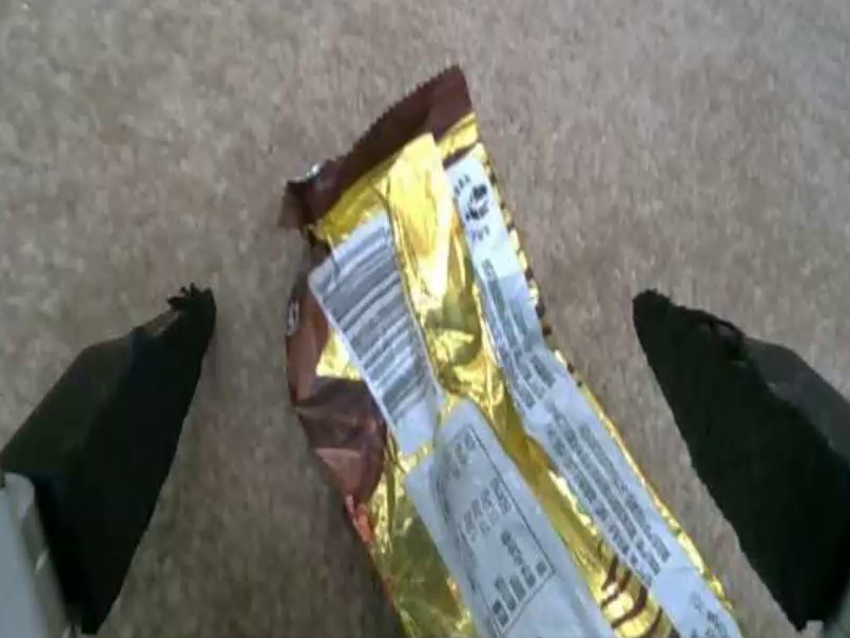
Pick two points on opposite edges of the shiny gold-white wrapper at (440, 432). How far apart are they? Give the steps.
Actual size ≈ 7.2 cm
Edges: (335, 486), (573, 365)
Apparent size = √((573 − 335)² + (486 − 365)²) = 267 px
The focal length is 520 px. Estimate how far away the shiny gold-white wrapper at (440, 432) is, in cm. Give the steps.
Distance from the camera = focal length × actual size ÷ apparent size = 520 × 7.2 ÷ 267 = 14.0 cm
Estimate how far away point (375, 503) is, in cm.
12.0
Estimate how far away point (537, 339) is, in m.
0.145
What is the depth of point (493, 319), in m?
0.142
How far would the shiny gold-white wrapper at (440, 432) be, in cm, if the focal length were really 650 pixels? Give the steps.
Distance from the camera = focal length × actual size ÷ apparent size = 650 × 7.2 ÷ 267 = 17.5 cm
